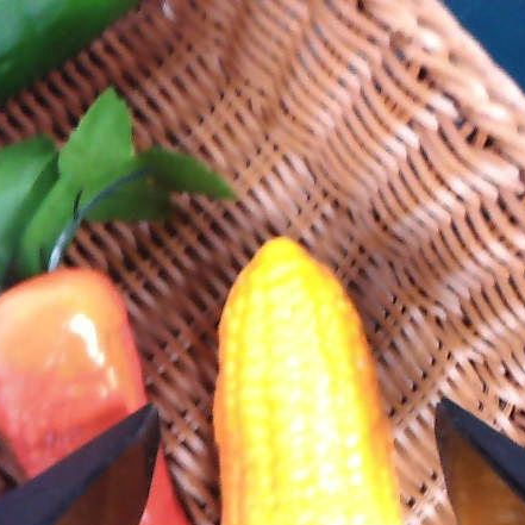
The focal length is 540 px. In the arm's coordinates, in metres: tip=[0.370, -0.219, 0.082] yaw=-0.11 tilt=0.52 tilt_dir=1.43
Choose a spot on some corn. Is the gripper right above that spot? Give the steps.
Corn: pixel (307, 429)
Spot straight below the gripper: (303, 414)
Offset right in the picture ≈ 0.001 m
Offset up in the picture ≈ -0.004 m
Picture right, in the arm's axes = (cos(yaw), sin(yaw)) = (cos(-0.11), sin(-0.11)) = (0.994, -0.110)
Picture up, in the arm's axes = (-sin(yaw), cos(yaw)) = (0.110, 0.994)
Move = offset right · picture right + offset up · picture up = 0.001 · (0.994, -0.110) + (-0.004) · (0.110, 0.994) = (0.001, -0.004) m
Goal = tip + move = (0.370, -0.219) + (0.001, -0.004) = (0.371, -0.223) m
Distance to move = √(0.001² + (-0.004)²) = 0.004 m
Lined up (within 0.02 m)? 0.004 < 0.02, so yes
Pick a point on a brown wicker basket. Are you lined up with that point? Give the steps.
Brown wicker basket: pixel (480, 238)
Spot straight below the gripper: (303, 414)
Offset right in the picture ≈ 0.048 m
Offset up in the picture ≈ 0.045 m
Picture right, in the arm's axes = (cos(yaw), sin(yaw)) = (cos(-0.11), sin(-0.11)) = (0.994, -0.110)
Picture up, in the arm's axes = (-sin(yaw), cos(yaw)) = (0.110, 0.994)
Move = offset right · picture right + offset up · picture up = 0.048 · (0.994, -0.110) + 0.045 · (0.110, 0.994) = (0.053, 0.039) m
Goal = tip + move = (0.370, -0.219) + (0.053, 0.039) = (0.423, -0.180) m
Distance to move = √(0.053² + 0.039²) = 0.066 m
Lined up (within 0.02 m)? 0.066 ≥ 0.02, so no
